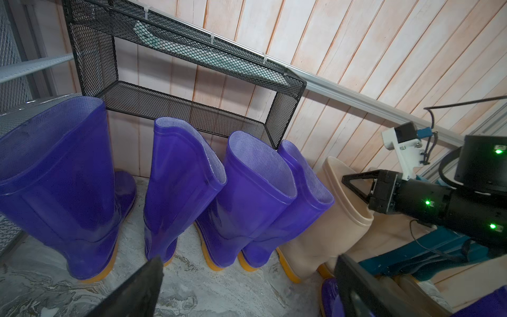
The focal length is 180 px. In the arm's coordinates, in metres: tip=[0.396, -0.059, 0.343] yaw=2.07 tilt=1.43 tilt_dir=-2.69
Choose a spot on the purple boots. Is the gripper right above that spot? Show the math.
Purple boots: at (255, 192)
Where the gripper would land: below the image
Error right in the image ≈ 0.037 m
Error up in the image ≈ 0.143 m
Image right, in the arm's axes = (cos(yaw), sin(yaw)) = (cos(2.07), sin(2.07)) = (-0.479, 0.878)
Image up, in the arm's axes = (-sin(yaw), cos(yaw)) = (-0.878, -0.479)
Move = error right × image right + error up × image up = 0.037 × (-0.479, 0.878) + 0.143 × (-0.878, -0.479) = (-0.143, -0.036) m
Target = tip + move = (0.396, -0.059) + (-0.143, -0.036) = (0.253, -0.095) m
Length of the move = √((-0.143)² + (-0.036)²) = 0.147 m
Lined up (within 0.02 m)? 0.147 ≥ 0.02, so no
